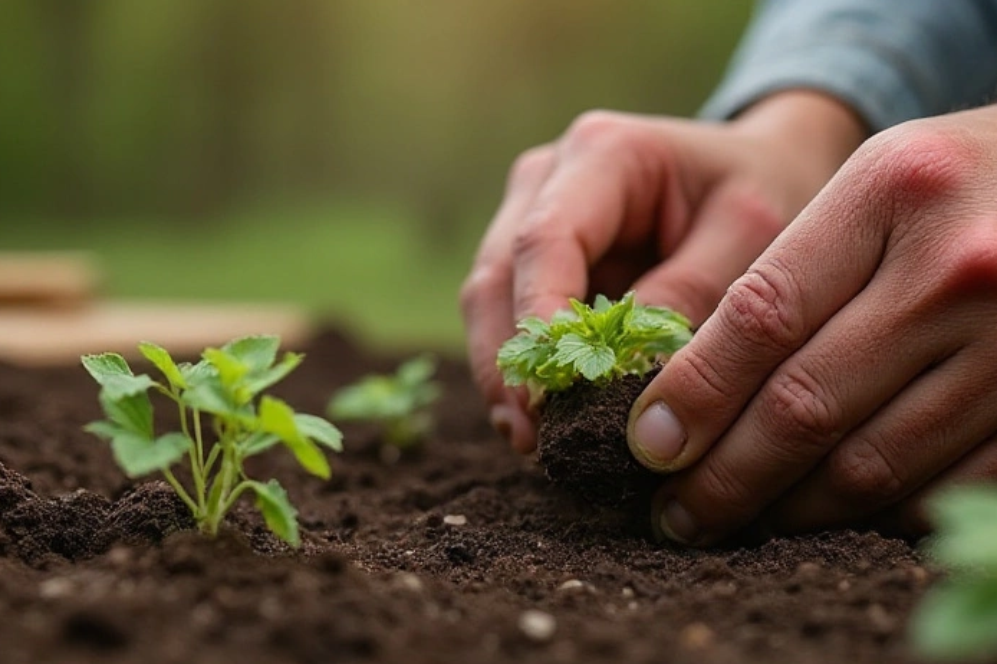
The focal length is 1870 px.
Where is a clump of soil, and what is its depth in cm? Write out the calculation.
Position in the image: (595, 444)
Endpoints: (579, 383), (615, 509)
Apparent size = sqrt((615 - 579)**2 + (509 - 383)**2) = 131 px
Real size ~ 4.0 cm
Distance = focal length * real size / apparent size = 1870 * 4.0 / 131 = 57.1 cm
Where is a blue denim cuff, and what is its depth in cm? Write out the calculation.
Position in the image: (829, 76)
Endpoints: (724, 82), (915, 91)
Apparent size = sqrt((915 - 724)**2 + (91 - 82)**2) = 191 px
Real size ~ 7.3 cm
Distance = focal length * real size / apparent size = 1870 * 7.3 / 191 = 71.5 cm
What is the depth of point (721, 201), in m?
0.644
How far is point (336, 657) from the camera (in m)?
0.460
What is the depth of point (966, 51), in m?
0.768
